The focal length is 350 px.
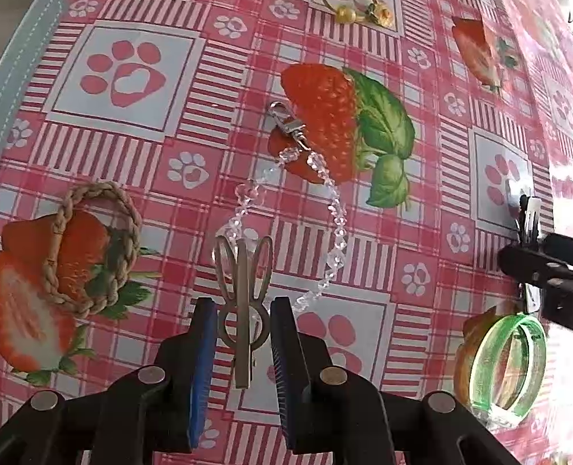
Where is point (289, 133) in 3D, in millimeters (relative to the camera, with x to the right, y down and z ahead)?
(2, -49, 172)

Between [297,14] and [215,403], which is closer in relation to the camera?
[215,403]

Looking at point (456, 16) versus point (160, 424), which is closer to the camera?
point (160, 424)

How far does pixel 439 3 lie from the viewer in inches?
9.38

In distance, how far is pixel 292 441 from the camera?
2.80 inches

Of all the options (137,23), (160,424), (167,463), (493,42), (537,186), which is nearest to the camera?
(160,424)

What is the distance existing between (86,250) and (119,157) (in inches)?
1.85

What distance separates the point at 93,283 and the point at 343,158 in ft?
0.45

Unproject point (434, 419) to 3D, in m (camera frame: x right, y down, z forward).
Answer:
(0.035, 0.042, 0.067)

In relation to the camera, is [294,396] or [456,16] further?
[456,16]

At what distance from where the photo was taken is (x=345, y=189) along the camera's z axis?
0.586ft

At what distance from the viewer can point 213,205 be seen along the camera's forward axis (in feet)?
0.53

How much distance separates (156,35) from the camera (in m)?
0.17

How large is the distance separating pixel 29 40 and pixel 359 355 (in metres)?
0.24

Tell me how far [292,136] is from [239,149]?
0.094ft

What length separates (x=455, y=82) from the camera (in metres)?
0.22

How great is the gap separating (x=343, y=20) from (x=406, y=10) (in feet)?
0.23

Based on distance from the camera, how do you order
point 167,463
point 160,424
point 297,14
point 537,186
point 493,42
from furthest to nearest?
point 493,42 > point 537,186 > point 297,14 > point 167,463 > point 160,424

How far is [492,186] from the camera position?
0.21 m

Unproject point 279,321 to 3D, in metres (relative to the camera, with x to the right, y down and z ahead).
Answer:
(-0.002, 0.028, 0.107)

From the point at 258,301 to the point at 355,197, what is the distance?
0.252ft

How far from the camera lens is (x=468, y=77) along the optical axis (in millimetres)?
225

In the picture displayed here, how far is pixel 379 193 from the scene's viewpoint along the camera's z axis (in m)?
0.18
